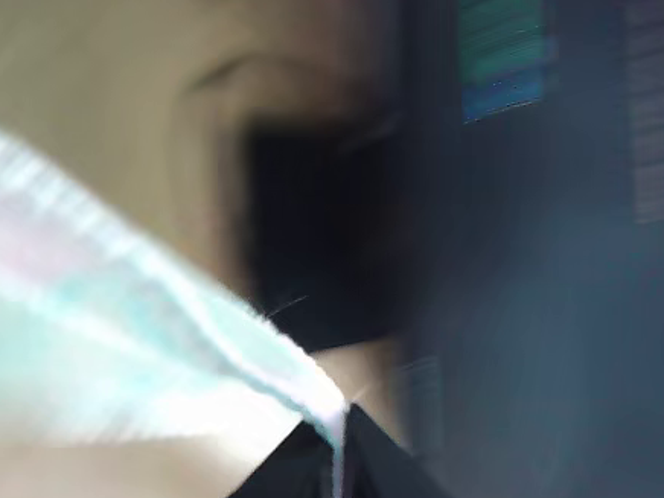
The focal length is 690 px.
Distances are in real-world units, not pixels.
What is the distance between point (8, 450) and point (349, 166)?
0.369 meters

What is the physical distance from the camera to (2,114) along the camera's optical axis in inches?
16.17

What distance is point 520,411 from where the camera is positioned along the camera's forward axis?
43.5 centimetres

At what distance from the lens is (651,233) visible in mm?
377

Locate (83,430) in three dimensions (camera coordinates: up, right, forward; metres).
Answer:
(-0.114, -0.156, 0.428)

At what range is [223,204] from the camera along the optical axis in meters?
0.523

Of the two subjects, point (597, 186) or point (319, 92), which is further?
point (319, 92)

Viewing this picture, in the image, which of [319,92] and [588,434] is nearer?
[588,434]

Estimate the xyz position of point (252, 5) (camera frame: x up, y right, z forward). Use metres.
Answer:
(0.197, -0.065, 0.571)

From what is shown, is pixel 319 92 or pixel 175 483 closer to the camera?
pixel 175 483

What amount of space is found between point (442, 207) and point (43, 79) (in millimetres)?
265

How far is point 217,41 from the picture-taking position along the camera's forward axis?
53.8 centimetres

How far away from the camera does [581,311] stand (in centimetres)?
40.5

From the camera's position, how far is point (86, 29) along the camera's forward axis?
458 millimetres

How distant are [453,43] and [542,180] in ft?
0.356

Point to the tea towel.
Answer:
(58,354)

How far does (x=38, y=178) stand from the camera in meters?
0.422

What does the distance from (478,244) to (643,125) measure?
11.8 centimetres
